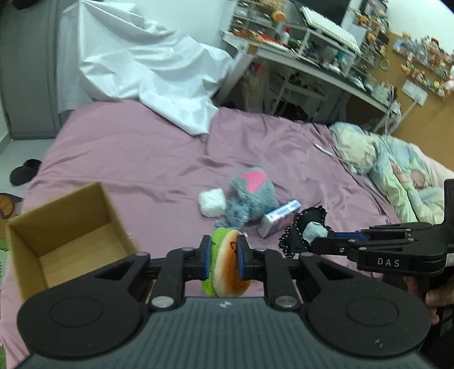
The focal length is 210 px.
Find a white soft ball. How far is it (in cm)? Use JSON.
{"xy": [211, 201], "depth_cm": 34.3}
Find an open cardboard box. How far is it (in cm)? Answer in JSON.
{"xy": [65, 230], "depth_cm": 23.3}
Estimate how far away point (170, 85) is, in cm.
63.8
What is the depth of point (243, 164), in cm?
47.2
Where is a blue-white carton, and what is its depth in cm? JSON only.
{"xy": [279, 217], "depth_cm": 32.2}
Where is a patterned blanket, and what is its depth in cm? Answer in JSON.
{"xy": [397, 176], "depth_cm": 56.5}
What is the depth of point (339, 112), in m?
1.26
